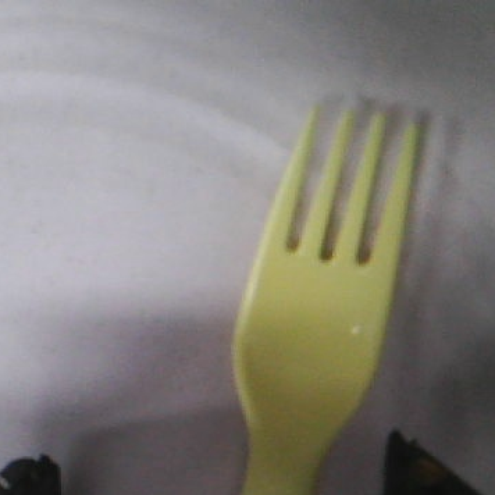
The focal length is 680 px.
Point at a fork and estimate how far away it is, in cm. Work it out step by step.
Location: (312, 320)
Edges: (235, 378), (358, 403)
Span in the image = √((358 − 235)² + (403 − 378)²) = 126 px
True span ≈ 2.1 cm
Depth = focal length × true span ÷ span in the image = 680 × 2.1 ÷ 126 = 11.3 cm
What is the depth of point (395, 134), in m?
0.117
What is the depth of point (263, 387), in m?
0.118
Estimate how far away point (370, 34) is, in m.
0.114
